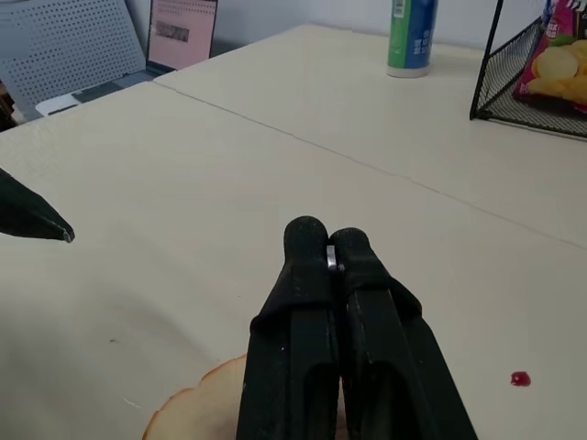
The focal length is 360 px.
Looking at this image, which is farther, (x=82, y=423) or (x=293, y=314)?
(x=82, y=423)

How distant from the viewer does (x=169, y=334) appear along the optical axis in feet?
0.726

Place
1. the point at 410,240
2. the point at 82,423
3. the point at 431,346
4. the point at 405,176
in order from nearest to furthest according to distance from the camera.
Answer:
the point at 431,346
the point at 82,423
the point at 410,240
the point at 405,176

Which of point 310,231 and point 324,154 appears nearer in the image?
point 310,231

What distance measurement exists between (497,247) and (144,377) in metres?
0.242

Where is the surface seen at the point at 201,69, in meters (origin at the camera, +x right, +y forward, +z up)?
(-0.155, 0.636, 0.265)

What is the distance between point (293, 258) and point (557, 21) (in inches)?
16.13

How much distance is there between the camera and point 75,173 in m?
0.387

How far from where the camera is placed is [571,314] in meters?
0.209

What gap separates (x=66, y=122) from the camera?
50.2 centimetres

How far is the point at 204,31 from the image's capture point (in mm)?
937

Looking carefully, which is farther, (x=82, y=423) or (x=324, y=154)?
(x=324, y=154)

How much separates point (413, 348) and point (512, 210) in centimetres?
26.9

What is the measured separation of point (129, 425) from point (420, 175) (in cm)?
28.6

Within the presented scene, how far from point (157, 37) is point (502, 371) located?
1252 millimetres

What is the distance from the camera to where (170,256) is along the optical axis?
0.896ft

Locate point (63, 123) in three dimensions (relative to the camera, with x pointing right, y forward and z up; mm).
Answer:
(-315, 503, 135)

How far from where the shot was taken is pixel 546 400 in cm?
17.6

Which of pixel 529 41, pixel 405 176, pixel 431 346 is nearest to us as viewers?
pixel 431 346

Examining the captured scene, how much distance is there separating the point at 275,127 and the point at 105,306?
272 mm

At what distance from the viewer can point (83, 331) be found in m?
0.228

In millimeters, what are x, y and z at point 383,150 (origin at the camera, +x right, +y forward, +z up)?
(95, 366, 69)

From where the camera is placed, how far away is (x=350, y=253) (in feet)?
0.276
